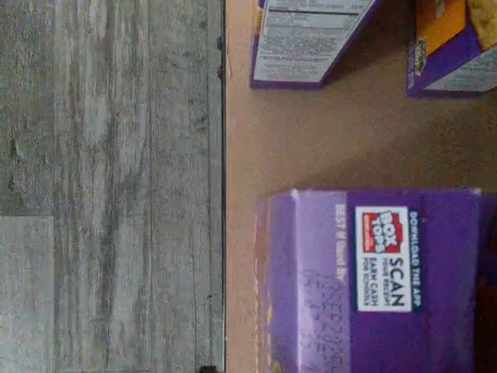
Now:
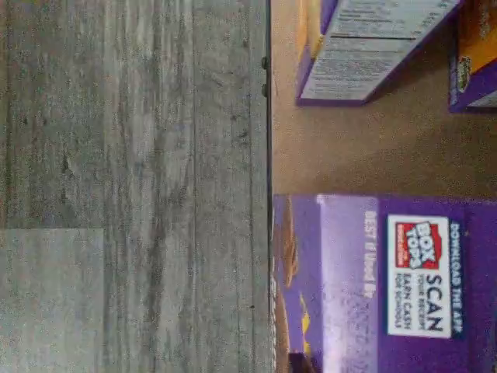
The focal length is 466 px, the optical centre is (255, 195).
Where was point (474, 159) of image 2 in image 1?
[431, 145]
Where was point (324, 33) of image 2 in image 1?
[262, 6]
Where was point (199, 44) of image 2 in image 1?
[154, 24]
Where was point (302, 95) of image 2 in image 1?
[254, 77]
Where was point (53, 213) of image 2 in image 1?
[1, 199]
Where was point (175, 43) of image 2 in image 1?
[129, 23]
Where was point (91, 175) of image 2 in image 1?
[40, 160]
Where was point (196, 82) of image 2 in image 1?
[151, 64]
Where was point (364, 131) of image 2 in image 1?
[321, 116]
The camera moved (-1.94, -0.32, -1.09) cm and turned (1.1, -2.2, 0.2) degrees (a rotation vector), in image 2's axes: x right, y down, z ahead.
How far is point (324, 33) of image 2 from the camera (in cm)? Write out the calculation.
In image 1: (262, 6)
Lens distortion: small
Without the rotation = (262, 6) rotated by (-1.1, 2.2, -0.2) degrees = (279, 16)
Shift in x = 279 - 324 = -45 px
Pixels from centre = 279 - 255 = 24 px
Depth = (focal length * move right - pixels from centre * move ahead) / shift = (466 * (-1.94) - 24 * (-1.09)) / (-45) = (-904.04 - (-26.16)) / (-45) = -877.88 / (-45) = 19.5 cm
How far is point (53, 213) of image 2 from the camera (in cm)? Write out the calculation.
In image 1: (1, 199)
Lens distortion: small
Without the rotation = (1, 199) rotated by (-1.1, 2.2, -0.2) degrees = (24, 209)
Shift in x = 24 - 53 = -29 px
Pixels from centre = 24 - 255 = -231 px
Depth = (focal length * move right - pixels from centre * move ahead) / shift = (466 * (-1.94) - (-231) * (-1.09)) / (-29) = (-904.04 - 251.79) / (-29) = -1155.83 / (-29) = 39.9 cm
